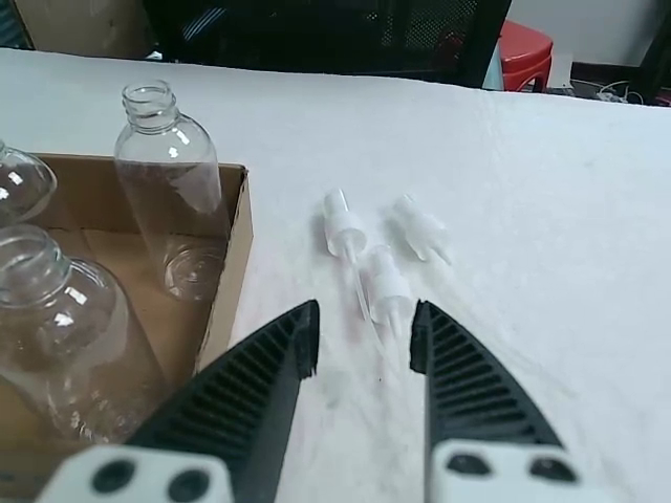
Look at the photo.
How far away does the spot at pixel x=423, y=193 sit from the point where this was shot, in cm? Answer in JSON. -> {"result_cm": 33.7}
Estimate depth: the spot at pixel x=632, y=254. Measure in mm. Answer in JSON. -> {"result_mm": 300}
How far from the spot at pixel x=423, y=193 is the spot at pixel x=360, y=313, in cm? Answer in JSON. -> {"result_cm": 11.9}
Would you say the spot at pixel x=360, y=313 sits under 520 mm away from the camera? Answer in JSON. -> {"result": true}
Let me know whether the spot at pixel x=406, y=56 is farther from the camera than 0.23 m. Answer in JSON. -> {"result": true}
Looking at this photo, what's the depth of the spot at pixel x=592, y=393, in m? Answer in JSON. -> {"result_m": 0.230}
